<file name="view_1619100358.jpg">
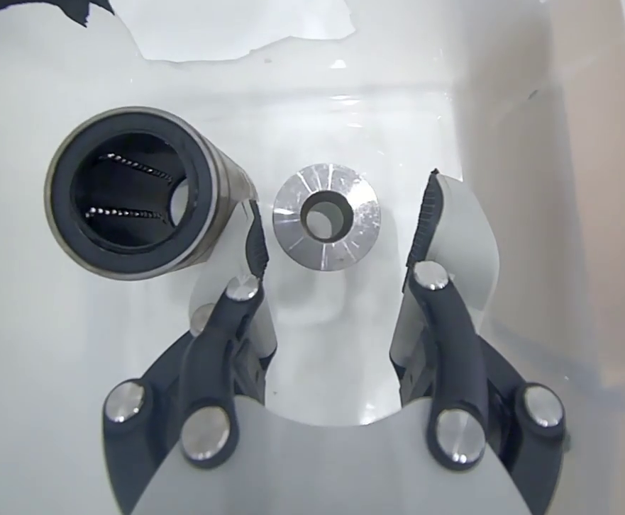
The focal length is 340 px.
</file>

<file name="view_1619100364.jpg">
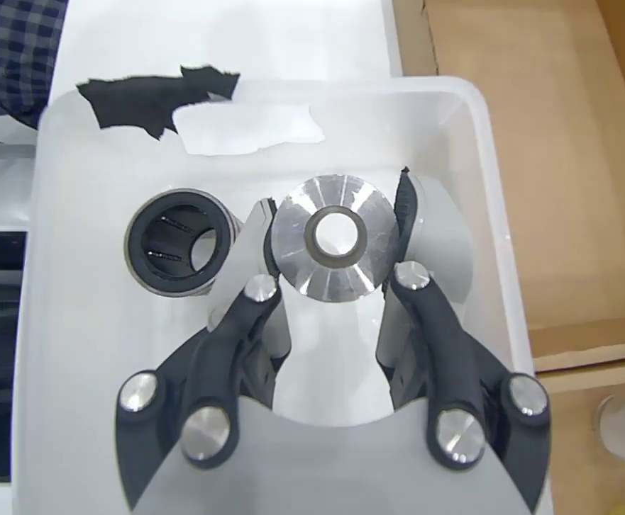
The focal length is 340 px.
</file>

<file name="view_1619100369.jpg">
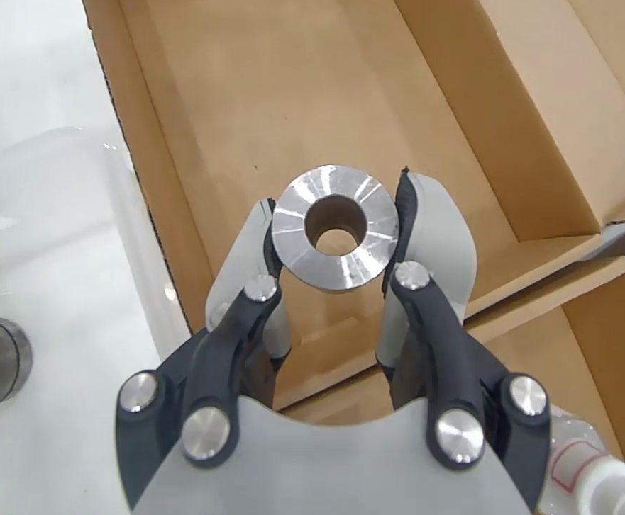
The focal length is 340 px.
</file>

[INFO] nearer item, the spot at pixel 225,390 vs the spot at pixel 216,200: spot at pixel 225,390
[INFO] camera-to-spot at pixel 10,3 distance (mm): 235
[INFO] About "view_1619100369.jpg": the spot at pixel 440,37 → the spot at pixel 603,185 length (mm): 143
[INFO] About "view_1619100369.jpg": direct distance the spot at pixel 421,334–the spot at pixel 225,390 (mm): 42
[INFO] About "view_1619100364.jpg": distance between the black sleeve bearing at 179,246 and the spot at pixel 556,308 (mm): 251
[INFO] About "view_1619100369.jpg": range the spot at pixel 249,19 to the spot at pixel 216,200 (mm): 139
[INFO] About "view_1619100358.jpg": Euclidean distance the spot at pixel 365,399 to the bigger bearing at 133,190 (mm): 139
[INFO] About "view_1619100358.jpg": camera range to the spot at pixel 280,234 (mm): 120
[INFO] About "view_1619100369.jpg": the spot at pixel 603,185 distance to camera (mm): 169
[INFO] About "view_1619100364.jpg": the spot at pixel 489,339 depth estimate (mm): 148
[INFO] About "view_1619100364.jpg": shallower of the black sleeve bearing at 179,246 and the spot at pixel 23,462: spot at pixel 23,462
